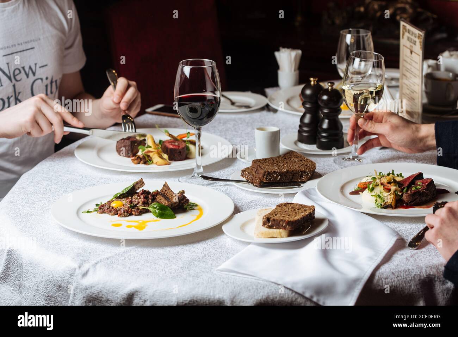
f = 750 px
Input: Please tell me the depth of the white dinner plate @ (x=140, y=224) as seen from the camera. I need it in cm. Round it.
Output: 117 centimeters
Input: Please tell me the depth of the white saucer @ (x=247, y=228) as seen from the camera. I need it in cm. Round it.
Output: 116 centimeters
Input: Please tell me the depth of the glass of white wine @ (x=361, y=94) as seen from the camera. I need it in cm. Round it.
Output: 140 centimeters
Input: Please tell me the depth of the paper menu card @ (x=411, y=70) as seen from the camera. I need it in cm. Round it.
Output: 164 centimeters
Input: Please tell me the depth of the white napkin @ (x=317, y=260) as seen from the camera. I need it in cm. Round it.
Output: 108 centimeters
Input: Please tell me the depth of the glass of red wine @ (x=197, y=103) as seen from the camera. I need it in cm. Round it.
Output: 132 centimeters
